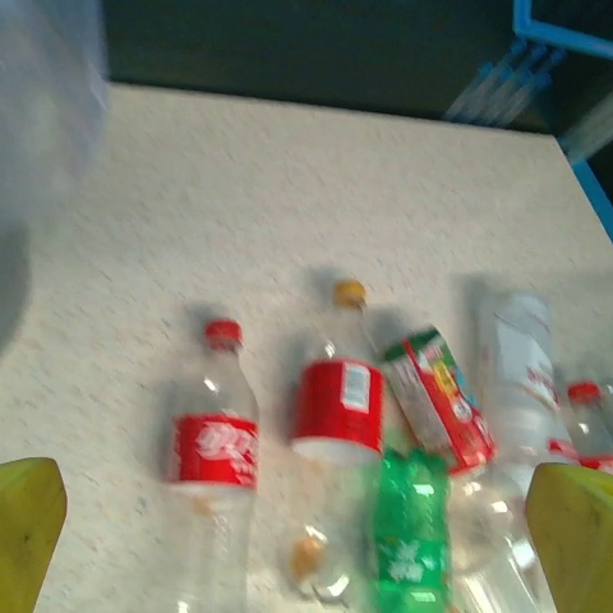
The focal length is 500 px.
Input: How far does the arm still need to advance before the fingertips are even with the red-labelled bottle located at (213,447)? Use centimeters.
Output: The red-labelled bottle located at (213,447) is 18.2 cm ahead.
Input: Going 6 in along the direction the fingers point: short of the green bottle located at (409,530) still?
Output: Yes.
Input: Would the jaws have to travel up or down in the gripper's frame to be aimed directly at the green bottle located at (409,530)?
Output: For pointing at the green bottle located at (409,530), the required vertical shift in the end effector's frame is down.
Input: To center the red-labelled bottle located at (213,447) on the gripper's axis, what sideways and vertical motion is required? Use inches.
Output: The in-plane displacement from the gripper axis to the red-labelled bottle located at (213,447) amounts to 2.1 in left and 6.3 in down.
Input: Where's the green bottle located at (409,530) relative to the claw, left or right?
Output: I'd say right.
